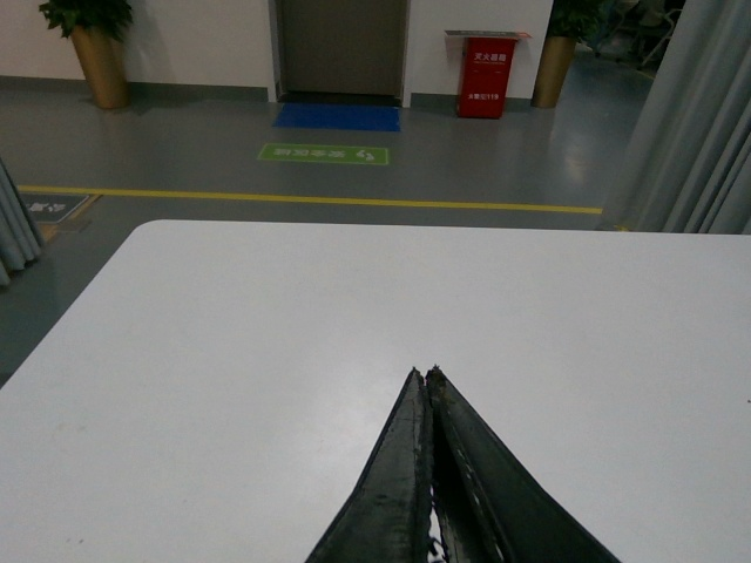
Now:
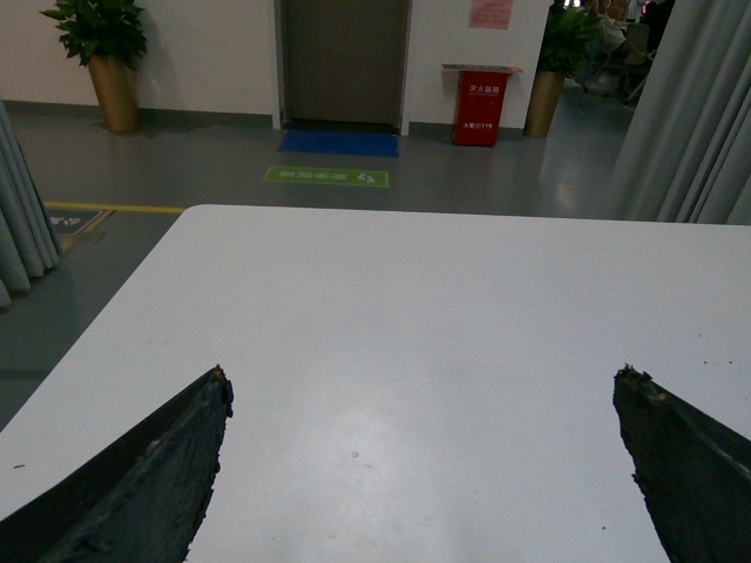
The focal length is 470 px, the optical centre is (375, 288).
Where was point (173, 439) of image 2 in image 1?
on the gripper
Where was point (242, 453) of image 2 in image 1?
out of view
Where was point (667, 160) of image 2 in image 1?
[687, 142]
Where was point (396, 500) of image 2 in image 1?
out of view
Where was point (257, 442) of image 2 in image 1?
out of view
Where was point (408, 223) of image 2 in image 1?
[394, 235]
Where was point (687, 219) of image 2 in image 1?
[707, 209]
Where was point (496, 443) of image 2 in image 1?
out of view
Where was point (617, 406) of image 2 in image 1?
on the gripper
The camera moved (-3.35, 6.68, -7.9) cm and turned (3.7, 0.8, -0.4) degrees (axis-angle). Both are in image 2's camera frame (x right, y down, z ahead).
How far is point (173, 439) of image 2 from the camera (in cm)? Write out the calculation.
Same point in image 1: it moves with the camera, so can't triangulate
Estimated depth ~ 7.6 cm
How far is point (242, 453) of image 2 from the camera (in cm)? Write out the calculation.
Same point in image 1: out of view, so can't triangulate
Estimated depth ~ 32.6 cm
